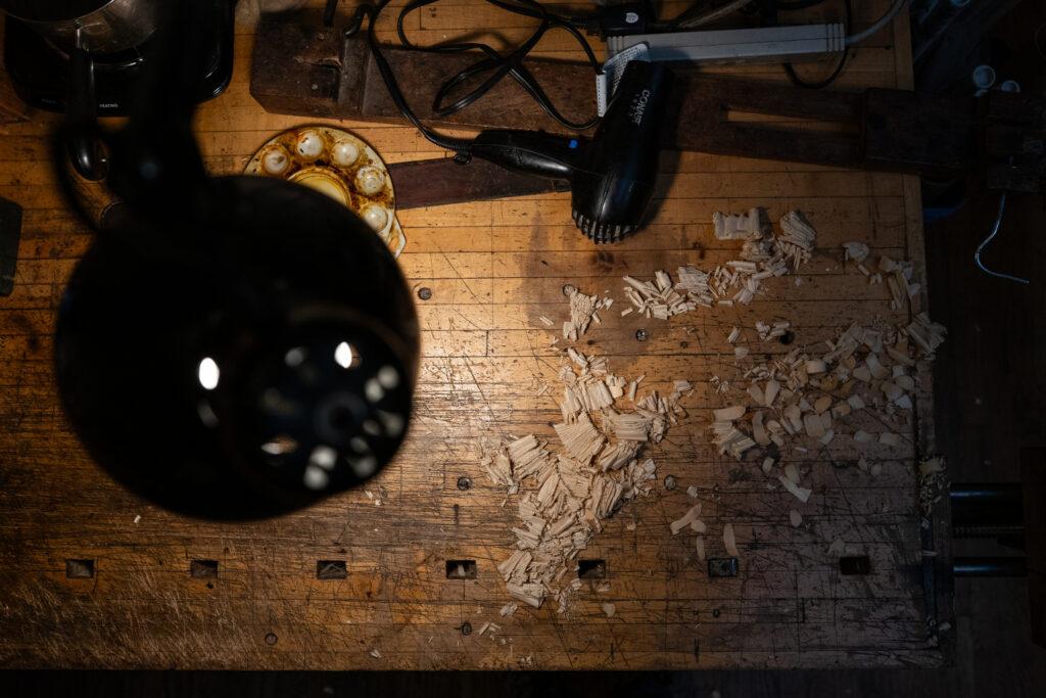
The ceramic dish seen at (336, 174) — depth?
Roughly 82cm.
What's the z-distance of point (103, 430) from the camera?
45cm from the camera.
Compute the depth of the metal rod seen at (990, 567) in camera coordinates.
Estimated at 82cm.
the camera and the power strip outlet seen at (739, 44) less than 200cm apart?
Yes.
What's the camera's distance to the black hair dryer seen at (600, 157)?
75cm, roughly.
